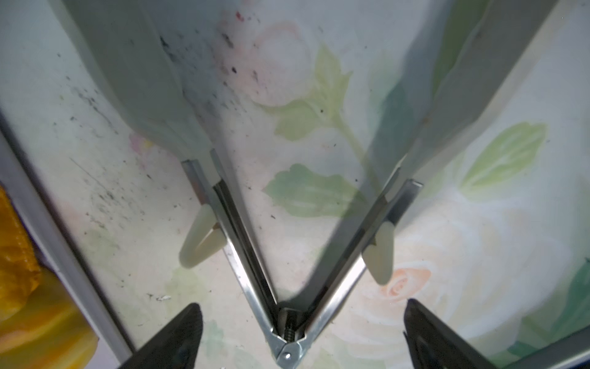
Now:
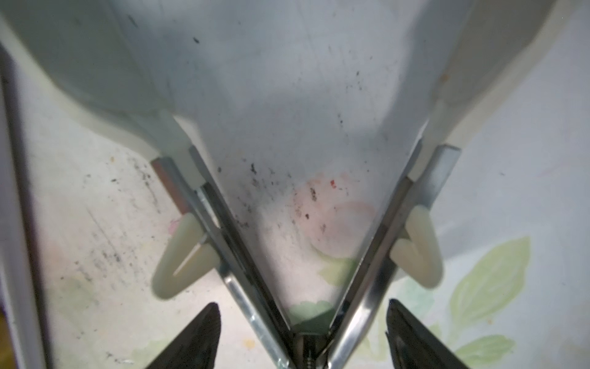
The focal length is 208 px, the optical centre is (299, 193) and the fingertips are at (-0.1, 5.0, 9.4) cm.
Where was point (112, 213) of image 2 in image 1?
[87, 152]
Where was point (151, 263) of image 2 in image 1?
[136, 190]
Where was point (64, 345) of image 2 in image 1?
[116, 297]
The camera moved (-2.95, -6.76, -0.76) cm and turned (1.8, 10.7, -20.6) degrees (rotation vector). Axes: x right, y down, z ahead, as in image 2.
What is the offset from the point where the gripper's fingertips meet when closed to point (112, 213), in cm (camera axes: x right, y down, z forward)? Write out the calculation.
In image 1: (87, 152)
Lens distortion: small
With the camera's turn undone = (87, 152) rotated by (-1.8, -10.7, 20.6) degrees = (30, 54)
Parallax in y = 54 − 213 = -159 px
Pixels from centre = 54 − 193 = -139 px
Depth = (focal length × move down − pixels from centre × move ahead) / parallax = (208 × (-6.76) − (-139) × (-0.76)) / (-159) = (-1406.08 − 105.64) / (-159) = -1511.72 / (-159) = 9.5 cm
Right of the camera = (x − centre x) × depth / focal length = (112 − 299) × 9.5 / 208 = -8.5 cm
Down from the camera = (y − centre y) × depth / focal length = (213 − 193) × 9.5 / 208 = 0.9 cm
Offset = (right, down, depth) − fingertips = (-8.5, 0.9, 9.5) − (-0.1, 5.0, 9.4) = (-8.4, -4.1, 0.1) cm
If I closed now, would that point be between the fingertips? no
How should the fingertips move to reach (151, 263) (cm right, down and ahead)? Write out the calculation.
In image 1: (136, 190)
Lens distortion: small
With the camera's turn undone = (136, 190) rotated by (-1.8, -10.7, 20.6) degrees = (77, 121)
Parallax in y = 121 − 263 = -142 px
Pixels from centre = 121 − 193 = -72 px
Depth = (focal length × move down − pixels from centre × move ahead) / parallax = (208 × (-6.76) − (-72) × (-0.76)) / (-142) = (-1406.08 − 54.72) / (-142) = -1460.8 / (-142) = 10.3 cm
Right of the camera ≈ -7.4 cm
Down from the camera ≈ 3.3 cm
Offset = (right, down, depth) − fingertips = (-7.4, 3.3, 10.3) − (-0.1, 5.0, 9.4) = (-7.3, -1.7, 0.9) cm
If I closed now, would that point be between the fingertips? no
